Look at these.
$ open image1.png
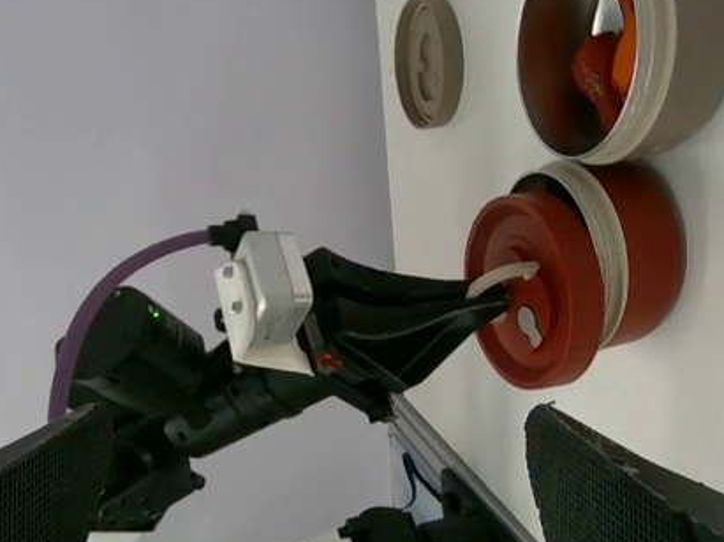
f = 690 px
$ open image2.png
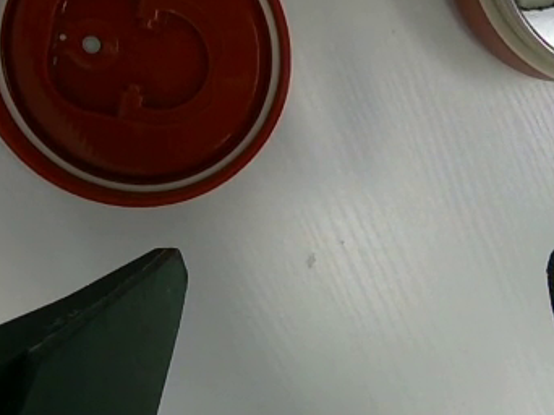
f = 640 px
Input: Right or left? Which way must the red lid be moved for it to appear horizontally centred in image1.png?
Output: left
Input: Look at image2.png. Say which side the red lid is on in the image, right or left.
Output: left
